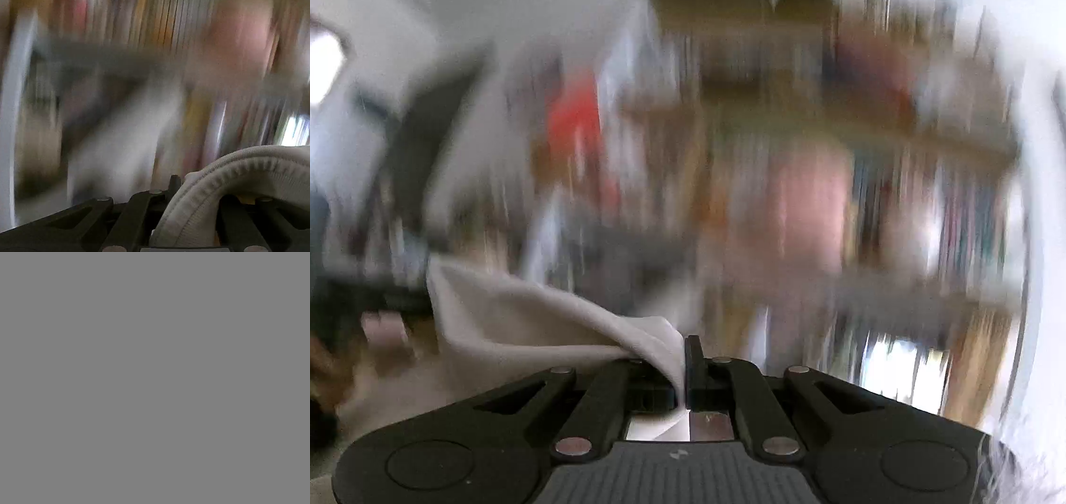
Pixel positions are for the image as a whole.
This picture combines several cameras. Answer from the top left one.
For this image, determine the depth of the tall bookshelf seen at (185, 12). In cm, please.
55.3cm.

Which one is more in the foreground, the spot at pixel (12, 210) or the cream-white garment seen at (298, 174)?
The cream-white garment seen at (298, 174).

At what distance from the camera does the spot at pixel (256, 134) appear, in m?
0.561m.

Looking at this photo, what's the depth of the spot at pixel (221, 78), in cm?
53.9cm.

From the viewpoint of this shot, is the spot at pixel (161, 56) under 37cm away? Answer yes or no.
No.

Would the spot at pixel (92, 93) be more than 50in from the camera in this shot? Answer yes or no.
No.

